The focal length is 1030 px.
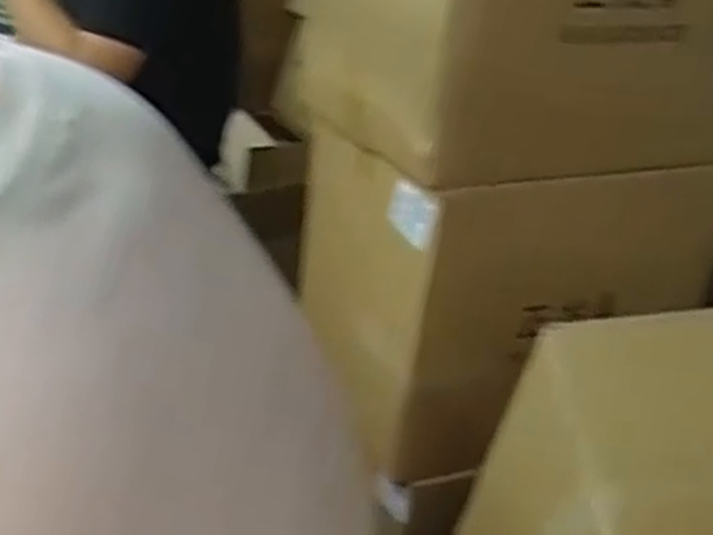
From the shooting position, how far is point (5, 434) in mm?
256

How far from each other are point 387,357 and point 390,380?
3.3 centimetres

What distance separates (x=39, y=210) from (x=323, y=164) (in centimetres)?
117.4

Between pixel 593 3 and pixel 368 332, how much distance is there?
491mm

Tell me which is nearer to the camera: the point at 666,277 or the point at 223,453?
the point at 223,453

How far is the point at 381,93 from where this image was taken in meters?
1.275

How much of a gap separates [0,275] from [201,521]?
8.8 cm

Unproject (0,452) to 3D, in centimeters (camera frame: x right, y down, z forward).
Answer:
(-8.9, 4.6, 25.2)

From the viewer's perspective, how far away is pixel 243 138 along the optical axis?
2.041m

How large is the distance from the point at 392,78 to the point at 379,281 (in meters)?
0.259

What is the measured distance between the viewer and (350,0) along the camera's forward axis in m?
1.318

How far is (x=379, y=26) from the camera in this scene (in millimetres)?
1269

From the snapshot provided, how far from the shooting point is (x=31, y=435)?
26.1cm

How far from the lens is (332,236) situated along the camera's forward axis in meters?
1.446

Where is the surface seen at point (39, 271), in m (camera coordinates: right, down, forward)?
(-0.091, 0.001, 0.293)

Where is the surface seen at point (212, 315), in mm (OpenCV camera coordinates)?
(-48, 16, 343)

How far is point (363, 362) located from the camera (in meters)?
1.365

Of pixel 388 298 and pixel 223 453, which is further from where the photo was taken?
pixel 388 298

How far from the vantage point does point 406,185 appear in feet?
4.162

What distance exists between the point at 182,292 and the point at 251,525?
8.2 cm
